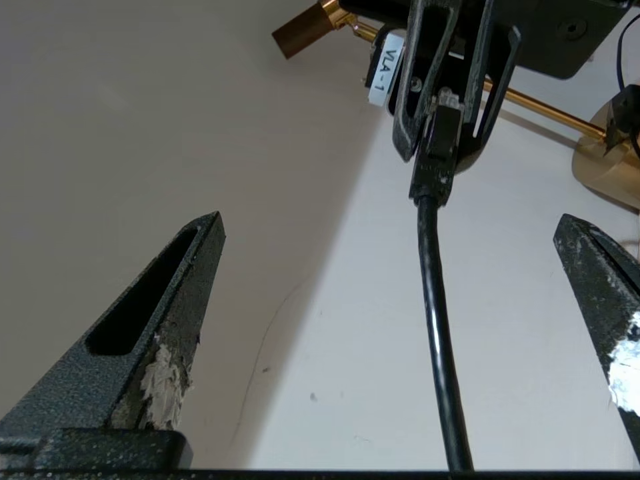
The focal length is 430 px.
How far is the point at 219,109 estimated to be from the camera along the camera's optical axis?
0.471m

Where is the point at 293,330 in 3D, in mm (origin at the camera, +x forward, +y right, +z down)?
(393, -24, 81)

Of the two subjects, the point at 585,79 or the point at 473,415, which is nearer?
the point at 473,415

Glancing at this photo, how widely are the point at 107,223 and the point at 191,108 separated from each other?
148 millimetres

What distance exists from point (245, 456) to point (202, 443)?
3.5 centimetres

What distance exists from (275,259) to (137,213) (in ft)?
0.432

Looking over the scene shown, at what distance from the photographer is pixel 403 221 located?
0.461 m

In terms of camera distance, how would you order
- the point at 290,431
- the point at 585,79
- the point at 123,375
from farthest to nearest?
the point at 585,79 > the point at 290,431 > the point at 123,375

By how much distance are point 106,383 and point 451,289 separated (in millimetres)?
404

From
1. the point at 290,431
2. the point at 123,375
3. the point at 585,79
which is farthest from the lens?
the point at 585,79

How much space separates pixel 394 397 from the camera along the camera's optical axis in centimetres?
38.5

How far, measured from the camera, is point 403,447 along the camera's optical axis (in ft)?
1.208

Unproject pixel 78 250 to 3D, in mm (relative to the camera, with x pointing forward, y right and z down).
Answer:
(387, -205, 9)

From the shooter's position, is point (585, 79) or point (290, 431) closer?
point (290, 431)

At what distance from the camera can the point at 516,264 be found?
0.467 metres

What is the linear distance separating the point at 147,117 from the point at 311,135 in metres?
0.165

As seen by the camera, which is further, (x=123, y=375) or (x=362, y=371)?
(x=362, y=371)

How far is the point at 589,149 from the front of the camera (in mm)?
511

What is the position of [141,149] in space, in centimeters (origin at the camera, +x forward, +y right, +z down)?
(43.6, -17.1, -8.7)

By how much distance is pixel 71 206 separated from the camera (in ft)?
1.317

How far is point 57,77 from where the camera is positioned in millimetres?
450

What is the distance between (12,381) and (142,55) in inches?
13.14

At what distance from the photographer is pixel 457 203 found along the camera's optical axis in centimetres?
48.4
